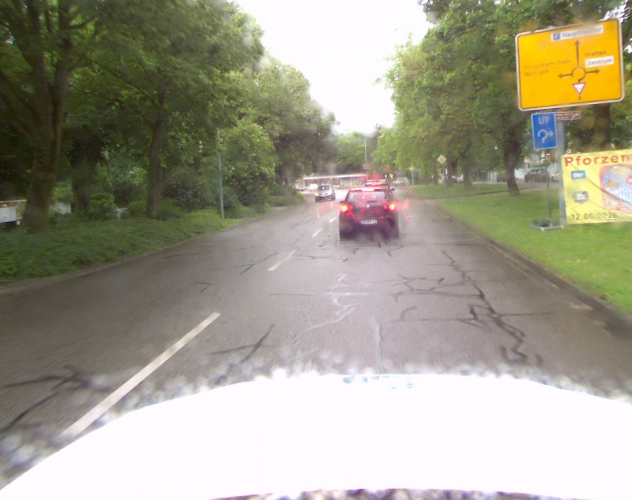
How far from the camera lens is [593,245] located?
8604 millimetres

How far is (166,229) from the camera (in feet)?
55.8

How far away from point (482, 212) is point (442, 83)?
5535 millimetres

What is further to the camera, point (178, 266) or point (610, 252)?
point (178, 266)

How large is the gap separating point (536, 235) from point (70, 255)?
412 inches

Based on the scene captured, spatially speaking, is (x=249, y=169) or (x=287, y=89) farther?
(x=287, y=89)

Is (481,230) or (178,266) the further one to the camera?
(481,230)

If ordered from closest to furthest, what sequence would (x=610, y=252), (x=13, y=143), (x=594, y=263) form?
(x=594, y=263) → (x=610, y=252) → (x=13, y=143)

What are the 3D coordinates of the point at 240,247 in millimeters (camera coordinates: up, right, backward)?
(123, -1958, -13801)

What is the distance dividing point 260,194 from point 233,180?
6.76ft

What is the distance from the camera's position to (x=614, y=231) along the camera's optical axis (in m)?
9.93

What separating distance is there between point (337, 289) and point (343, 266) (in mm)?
2090

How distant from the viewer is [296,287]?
7.72 meters

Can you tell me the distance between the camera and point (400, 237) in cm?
1403

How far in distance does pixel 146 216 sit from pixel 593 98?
1531 centimetres

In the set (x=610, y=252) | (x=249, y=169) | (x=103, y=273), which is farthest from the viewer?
(x=249, y=169)

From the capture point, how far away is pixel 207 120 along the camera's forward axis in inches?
729

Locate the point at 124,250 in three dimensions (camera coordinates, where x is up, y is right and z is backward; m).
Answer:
(0.06, -4.96, -13.90)

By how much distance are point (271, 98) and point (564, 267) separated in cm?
3300

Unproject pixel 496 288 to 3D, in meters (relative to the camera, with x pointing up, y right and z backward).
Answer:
(-0.55, 2.65, -7.10)

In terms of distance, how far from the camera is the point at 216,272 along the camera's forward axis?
9.58m

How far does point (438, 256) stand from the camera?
10.1 meters

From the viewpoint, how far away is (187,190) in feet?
77.6
